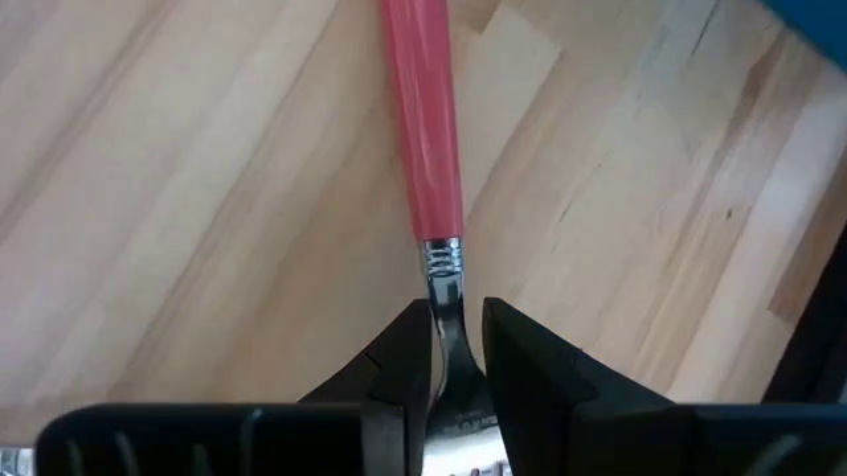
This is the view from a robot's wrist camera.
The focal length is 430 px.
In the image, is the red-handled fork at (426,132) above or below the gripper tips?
The red-handled fork at (426,132) appears above the gripper tips in the image.
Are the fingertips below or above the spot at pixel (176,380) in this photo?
The fingertips appear above the spot at pixel (176,380) in the photo.
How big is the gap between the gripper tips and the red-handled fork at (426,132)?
The fingertips are 4.6 cm from the red-handled fork at (426,132).
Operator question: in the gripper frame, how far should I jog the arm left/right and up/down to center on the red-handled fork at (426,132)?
The sideways and vertical offset from the gripper's axis to the red-handled fork at (426,132) is 0.9 cm to the left and 4.3 cm up.
